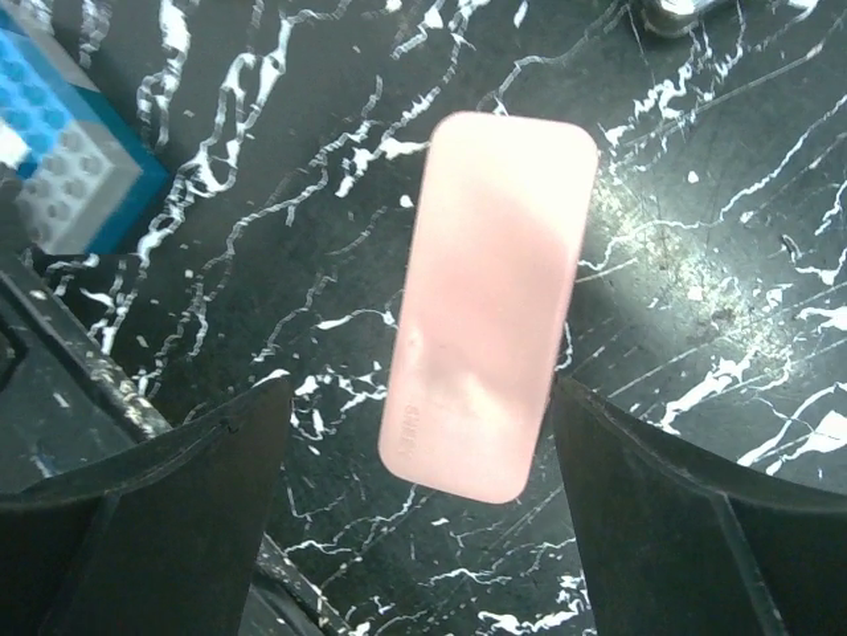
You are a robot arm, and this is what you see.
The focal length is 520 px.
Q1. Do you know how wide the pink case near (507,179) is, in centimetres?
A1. Roughly 6.7 cm.

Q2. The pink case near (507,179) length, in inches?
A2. Around 6.3 in long.

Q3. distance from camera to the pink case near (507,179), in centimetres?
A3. About 20.7 cm.

